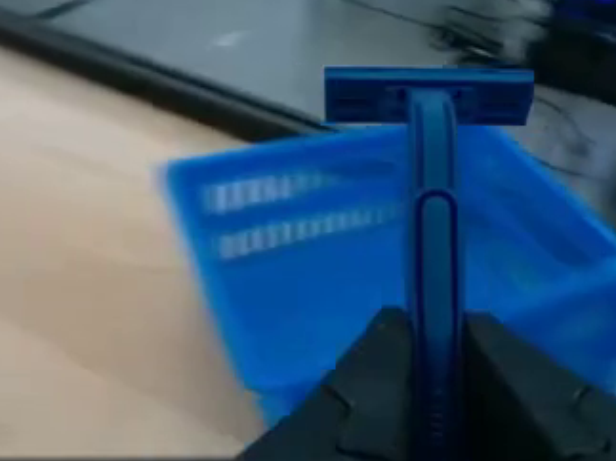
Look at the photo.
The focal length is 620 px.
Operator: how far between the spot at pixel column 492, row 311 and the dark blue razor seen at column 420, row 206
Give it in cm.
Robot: 10.6 cm
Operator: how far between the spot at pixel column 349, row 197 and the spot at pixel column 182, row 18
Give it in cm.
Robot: 223.2 cm
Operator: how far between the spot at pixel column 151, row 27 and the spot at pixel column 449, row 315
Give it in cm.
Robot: 235.4 cm
